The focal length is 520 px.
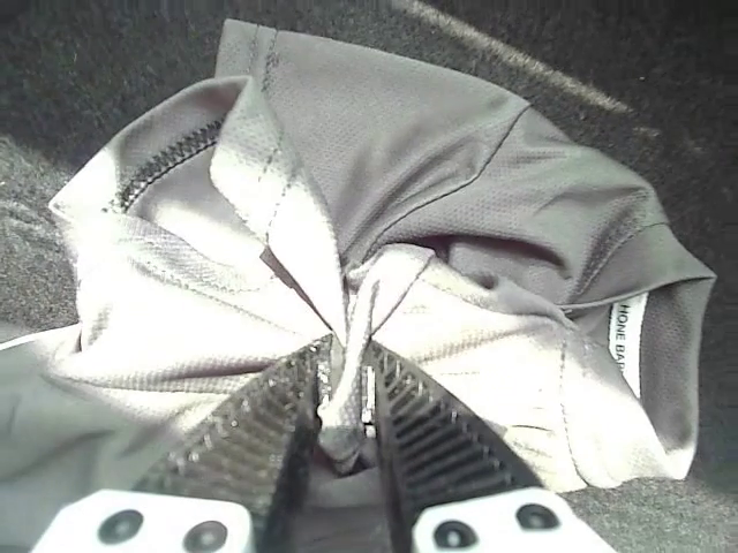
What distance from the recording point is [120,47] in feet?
0.602

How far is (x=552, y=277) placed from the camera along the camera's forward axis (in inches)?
6.30

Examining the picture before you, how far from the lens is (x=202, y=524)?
0.241ft

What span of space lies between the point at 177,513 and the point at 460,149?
0.420ft

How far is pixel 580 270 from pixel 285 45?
0.398ft

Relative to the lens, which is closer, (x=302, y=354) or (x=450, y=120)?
(x=302, y=354)

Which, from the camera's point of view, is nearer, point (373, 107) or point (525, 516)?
point (525, 516)

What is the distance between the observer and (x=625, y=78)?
6.95 inches

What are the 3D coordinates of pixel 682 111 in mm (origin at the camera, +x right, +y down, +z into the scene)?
(107, -53, 177)

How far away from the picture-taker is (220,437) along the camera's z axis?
9.6 centimetres

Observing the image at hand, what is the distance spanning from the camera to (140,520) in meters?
0.074

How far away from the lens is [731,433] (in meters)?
0.190

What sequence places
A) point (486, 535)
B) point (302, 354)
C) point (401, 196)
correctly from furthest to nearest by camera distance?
point (401, 196) → point (302, 354) → point (486, 535)

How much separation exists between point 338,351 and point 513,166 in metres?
0.079

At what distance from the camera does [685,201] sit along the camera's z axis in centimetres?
18.0

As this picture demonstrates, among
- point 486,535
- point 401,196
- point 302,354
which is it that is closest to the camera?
point 486,535

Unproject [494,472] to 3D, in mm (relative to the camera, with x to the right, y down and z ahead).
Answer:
(22, 34, 88)

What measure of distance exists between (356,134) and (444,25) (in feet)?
0.164

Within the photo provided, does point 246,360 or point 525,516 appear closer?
point 525,516

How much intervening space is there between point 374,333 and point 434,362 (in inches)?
0.74

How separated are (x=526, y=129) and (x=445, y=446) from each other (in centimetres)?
11.2

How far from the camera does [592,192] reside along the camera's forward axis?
16.1 centimetres

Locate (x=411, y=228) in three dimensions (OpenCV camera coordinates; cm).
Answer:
(1.5, -1.2, 16.1)
